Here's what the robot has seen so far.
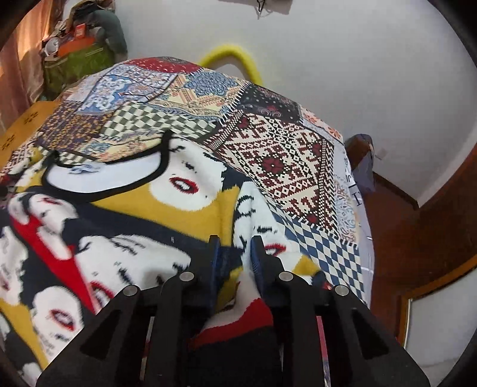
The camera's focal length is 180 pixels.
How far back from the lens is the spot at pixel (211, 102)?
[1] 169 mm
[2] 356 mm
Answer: 2
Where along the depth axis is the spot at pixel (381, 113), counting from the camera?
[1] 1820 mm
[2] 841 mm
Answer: 2
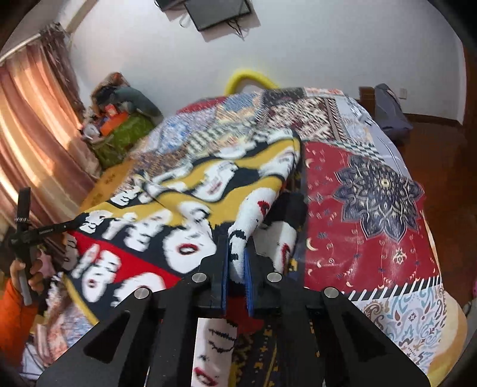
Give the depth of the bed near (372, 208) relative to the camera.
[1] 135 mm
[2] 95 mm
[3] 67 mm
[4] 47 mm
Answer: 1
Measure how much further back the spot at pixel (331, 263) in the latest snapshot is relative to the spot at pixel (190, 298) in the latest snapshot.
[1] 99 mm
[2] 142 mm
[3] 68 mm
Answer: 3
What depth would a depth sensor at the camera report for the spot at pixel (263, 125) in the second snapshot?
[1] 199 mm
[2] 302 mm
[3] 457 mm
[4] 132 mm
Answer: 3
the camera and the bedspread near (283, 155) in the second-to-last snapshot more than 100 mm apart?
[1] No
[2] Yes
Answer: 2
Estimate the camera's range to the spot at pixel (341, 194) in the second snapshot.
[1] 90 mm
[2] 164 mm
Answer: 2
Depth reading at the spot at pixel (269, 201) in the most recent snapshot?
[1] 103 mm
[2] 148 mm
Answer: 2
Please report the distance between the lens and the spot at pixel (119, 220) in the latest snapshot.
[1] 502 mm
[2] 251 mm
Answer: 2
